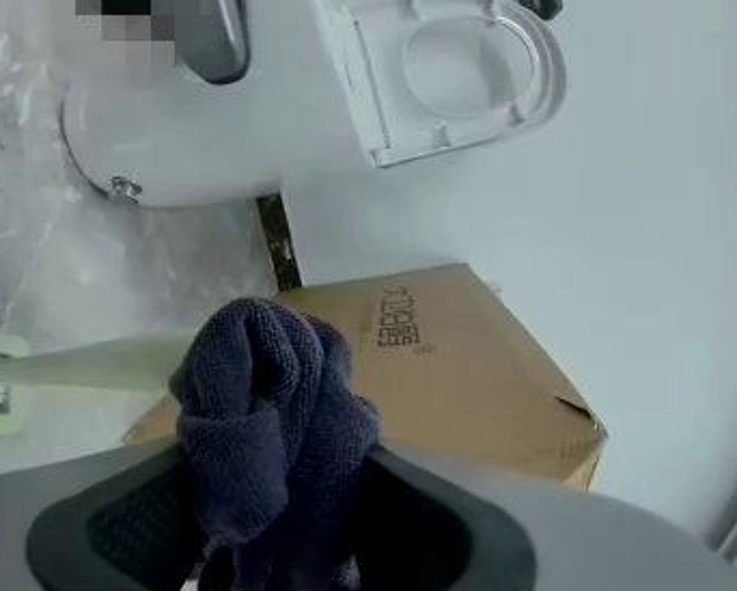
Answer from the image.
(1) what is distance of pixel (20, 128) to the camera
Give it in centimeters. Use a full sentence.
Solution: The depth of pixel (20, 128) is 24.5 centimeters.
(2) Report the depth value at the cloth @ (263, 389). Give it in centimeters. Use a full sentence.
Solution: In camera coordinates, the cloth @ (263, 389) has a depth of 9.1 centimeters.
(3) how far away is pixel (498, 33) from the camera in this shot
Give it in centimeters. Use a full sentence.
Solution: The estimated depth of pixel (498, 33) from the camera is 63.7 centimeters.
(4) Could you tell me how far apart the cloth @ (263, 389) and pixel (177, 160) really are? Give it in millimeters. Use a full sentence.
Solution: The straight-line distance between the cloth @ (263, 389) and pixel (177, 160) is 411 millimeters.
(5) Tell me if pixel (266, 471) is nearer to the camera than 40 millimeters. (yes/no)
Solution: No
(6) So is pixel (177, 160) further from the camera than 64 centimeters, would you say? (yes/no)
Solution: No
